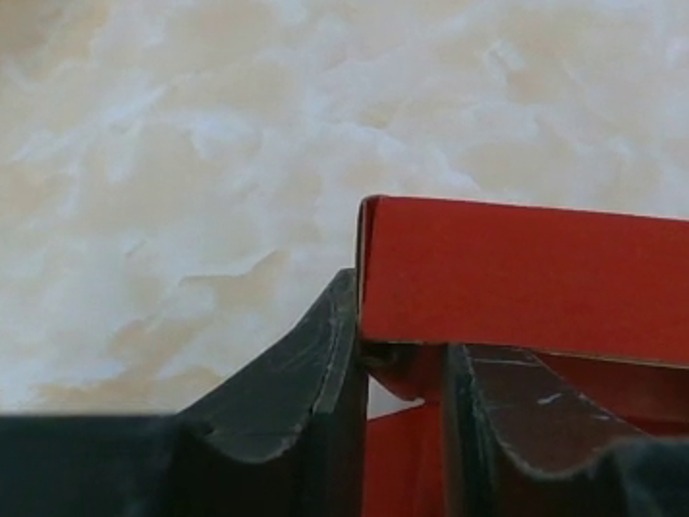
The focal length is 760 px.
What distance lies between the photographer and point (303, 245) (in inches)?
8.27

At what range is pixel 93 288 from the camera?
213 millimetres

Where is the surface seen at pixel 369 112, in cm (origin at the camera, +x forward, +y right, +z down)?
(22.9, 0.8, -4.5)

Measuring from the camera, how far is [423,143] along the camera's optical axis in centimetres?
22.1

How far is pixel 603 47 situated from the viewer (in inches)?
9.02

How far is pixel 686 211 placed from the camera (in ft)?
0.65

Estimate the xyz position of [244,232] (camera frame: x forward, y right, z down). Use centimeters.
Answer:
(21.5, -2.8, -0.8)

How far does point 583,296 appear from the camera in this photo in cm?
10.3

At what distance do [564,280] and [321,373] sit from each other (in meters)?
0.04

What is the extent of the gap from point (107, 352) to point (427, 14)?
0.14 m

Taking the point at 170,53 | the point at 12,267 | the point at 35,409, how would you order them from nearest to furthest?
1. the point at 35,409
2. the point at 12,267
3. the point at 170,53

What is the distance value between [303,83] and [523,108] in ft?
0.23

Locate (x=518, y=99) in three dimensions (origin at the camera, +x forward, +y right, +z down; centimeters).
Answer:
(22.4, 5.3, -4.9)

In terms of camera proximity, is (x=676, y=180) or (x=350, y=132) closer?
(x=676, y=180)

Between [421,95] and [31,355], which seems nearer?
[31,355]

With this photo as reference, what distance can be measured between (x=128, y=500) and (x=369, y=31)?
229mm

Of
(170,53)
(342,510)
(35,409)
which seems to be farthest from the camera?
(170,53)

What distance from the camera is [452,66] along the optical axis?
0.23m

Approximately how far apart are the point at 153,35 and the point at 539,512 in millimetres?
242

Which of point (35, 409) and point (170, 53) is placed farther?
point (170, 53)

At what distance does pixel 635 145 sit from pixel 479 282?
126 mm

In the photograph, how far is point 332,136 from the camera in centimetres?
22.7

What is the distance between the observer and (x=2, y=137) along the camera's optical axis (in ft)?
0.80
